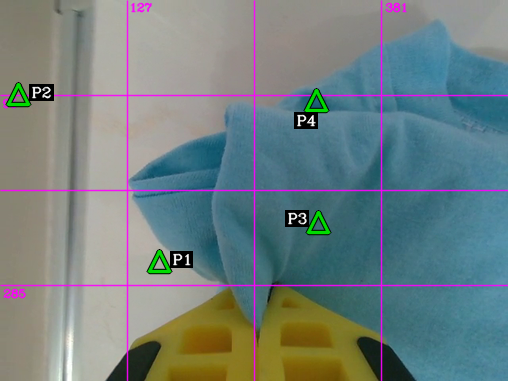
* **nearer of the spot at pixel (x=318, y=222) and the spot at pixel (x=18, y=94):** spot at pixel (x=318, y=222)
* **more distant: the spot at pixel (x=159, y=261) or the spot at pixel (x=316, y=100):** spot at pixel (x=159, y=261)
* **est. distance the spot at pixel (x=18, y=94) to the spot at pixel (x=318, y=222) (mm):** 200
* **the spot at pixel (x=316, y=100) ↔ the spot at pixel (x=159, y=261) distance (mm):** 92
